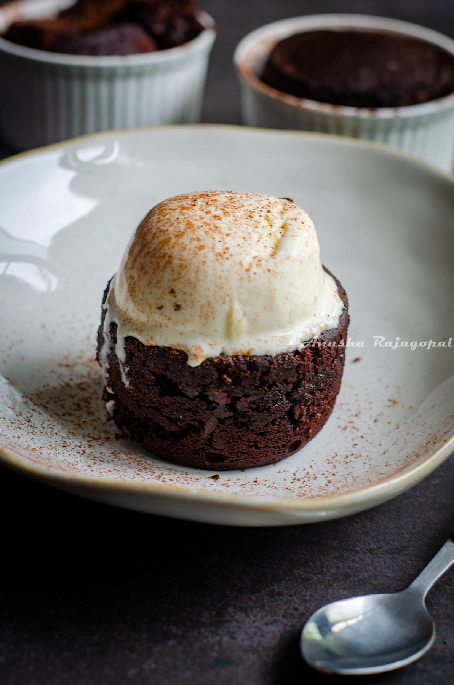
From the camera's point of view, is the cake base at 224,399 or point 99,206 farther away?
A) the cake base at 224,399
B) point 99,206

B)

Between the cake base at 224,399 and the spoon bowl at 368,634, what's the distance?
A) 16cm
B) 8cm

B)

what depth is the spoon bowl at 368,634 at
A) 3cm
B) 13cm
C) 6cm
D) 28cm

D)

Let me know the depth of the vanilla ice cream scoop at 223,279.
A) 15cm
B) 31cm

B)

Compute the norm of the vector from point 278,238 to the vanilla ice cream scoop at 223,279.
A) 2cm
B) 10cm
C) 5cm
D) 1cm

A)

